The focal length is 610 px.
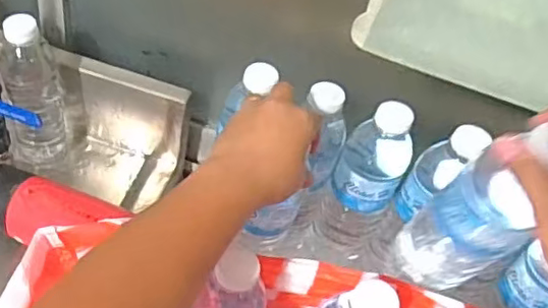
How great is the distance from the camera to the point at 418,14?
1.819 feet

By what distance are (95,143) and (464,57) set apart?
1.282 ft

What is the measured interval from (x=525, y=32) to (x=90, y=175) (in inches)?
17.04

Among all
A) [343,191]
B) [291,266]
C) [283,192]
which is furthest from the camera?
[343,191]

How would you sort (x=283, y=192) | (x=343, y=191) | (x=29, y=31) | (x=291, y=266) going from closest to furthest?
(x=283, y=192), (x=291, y=266), (x=29, y=31), (x=343, y=191)

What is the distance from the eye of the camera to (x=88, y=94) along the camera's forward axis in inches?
25.54

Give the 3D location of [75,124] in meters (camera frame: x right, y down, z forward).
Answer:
(-0.230, -0.035, 0.686)

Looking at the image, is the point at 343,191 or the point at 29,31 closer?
the point at 29,31

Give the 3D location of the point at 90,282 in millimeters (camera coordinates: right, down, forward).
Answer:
(-86, 60, 273)

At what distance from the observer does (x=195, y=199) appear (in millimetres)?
364

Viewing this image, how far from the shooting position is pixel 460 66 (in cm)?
57.3

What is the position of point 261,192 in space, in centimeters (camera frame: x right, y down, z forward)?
(-1.0, 2.6, 40.4)

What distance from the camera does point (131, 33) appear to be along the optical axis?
66.5 cm

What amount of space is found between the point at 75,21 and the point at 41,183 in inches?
7.98

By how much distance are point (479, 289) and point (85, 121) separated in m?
0.44

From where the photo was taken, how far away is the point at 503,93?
0.58m

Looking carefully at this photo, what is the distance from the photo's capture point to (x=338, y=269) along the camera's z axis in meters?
0.49

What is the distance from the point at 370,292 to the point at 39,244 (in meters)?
0.24

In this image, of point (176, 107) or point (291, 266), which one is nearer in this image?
point (291, 266)

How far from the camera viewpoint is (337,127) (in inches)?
24.18

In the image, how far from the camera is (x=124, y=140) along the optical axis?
2.266 ft

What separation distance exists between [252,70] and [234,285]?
22.9cm
